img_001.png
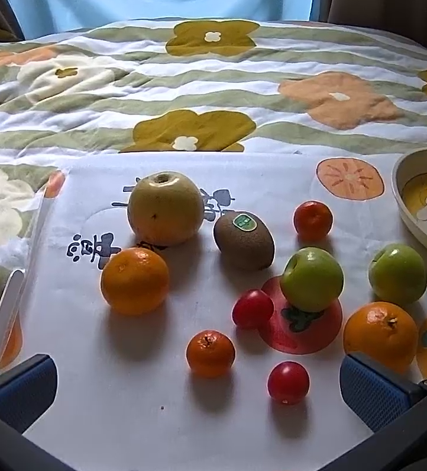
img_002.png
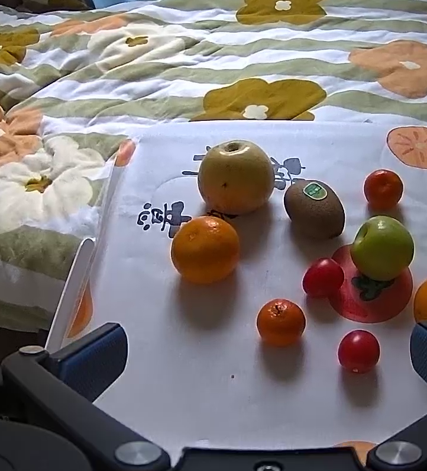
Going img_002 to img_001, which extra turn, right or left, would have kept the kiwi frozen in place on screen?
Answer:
left
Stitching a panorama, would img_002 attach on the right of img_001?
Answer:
no
